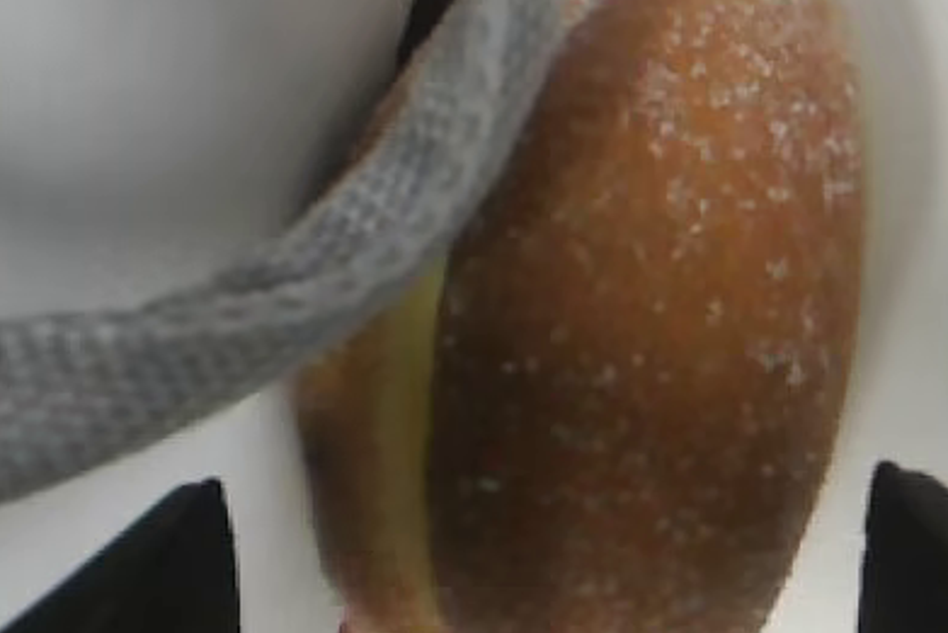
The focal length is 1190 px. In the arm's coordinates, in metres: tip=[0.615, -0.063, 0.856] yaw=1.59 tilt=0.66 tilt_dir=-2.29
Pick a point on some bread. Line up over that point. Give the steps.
Bread: at (568, 452)
Going straight down, the gripper lands at: (549, 557)
Offset right in the image ≈ 0.002 m
Offset up in the image ≈ 0.011 m
Image right, in the arm's axes = (cos(yaw), sin(yaw)) = (cos(1.59), sin(1.59)) = (-0.019, 1.000)
Image up, in the arm's axes = (-sin(yaw), cos(yaw)) = (-1.000, -0.019)
Move = offset right · image right + offset up · image up = 0.002 · (-0.019, 1.000) + 0.011 · (-1.000, -0.019) = (-0.011, 0.002) m
Target = tip + move = (0.615, -0.063) + (-0.011, 0.002) = (0.604, -0.061) m
Distance to move = √((-0.011)² + 0.002²) = 0.011 m
Already lined up (within 0.02 m)? 0.011 < 0.02, so yes
